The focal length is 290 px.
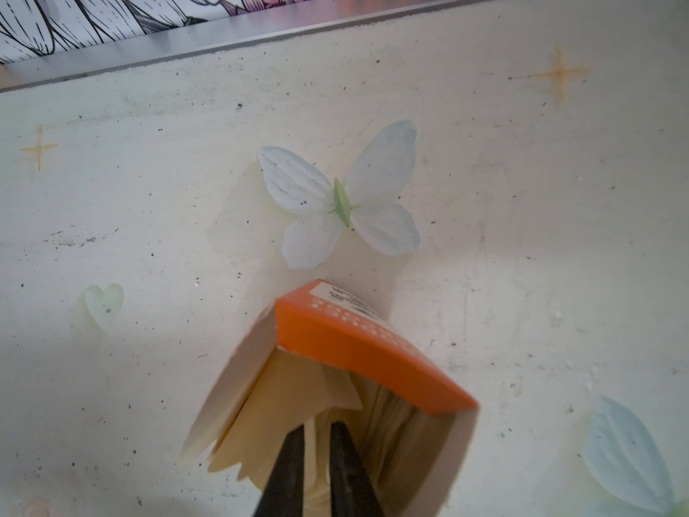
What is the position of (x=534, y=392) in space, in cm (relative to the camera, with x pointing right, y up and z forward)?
(10.7, -7.2, 17.4)

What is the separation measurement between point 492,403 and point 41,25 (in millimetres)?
426

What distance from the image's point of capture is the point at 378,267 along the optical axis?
0.19m

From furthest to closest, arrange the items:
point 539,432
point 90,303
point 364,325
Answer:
point 90,303 > point 539,432 > point 364,325

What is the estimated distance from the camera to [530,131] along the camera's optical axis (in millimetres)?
191

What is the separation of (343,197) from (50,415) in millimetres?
266

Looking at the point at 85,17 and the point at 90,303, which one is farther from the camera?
the point at 85,17

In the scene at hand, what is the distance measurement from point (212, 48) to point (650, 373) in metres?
0.34

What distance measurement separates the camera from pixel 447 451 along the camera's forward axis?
0.236 ft

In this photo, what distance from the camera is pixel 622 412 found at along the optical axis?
17.0 centimetres

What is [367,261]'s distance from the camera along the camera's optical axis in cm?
18.8

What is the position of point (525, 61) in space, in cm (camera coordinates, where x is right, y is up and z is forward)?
(10.9, 11.3, 19.6)

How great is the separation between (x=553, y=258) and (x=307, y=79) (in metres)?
0.19

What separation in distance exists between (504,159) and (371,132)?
3.25 inches

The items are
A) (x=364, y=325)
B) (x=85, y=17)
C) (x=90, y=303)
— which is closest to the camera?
(x=364, y=325)

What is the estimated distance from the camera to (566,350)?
17.6 centimetres

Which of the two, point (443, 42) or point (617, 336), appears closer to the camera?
point (617, 336)

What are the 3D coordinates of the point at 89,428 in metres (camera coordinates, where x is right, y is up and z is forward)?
(-0.187, -0.116, 0.188)

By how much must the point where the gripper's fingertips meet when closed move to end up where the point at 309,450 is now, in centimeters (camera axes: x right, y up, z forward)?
(-0.2, -0.5, 0.3)

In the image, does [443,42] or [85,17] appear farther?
[85,17]

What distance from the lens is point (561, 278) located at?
18.1 centimetres

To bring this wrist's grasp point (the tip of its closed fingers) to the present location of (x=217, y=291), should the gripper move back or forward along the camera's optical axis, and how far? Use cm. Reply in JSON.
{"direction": "forward", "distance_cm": 10.2}

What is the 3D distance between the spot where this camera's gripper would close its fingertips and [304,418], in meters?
0.007

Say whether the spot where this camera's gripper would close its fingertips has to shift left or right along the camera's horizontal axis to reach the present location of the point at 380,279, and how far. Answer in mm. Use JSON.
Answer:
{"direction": "right", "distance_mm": 32}

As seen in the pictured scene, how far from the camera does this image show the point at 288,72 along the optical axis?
0.682 feet

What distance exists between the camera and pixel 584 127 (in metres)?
0.19

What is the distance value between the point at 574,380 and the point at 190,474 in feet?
0.80
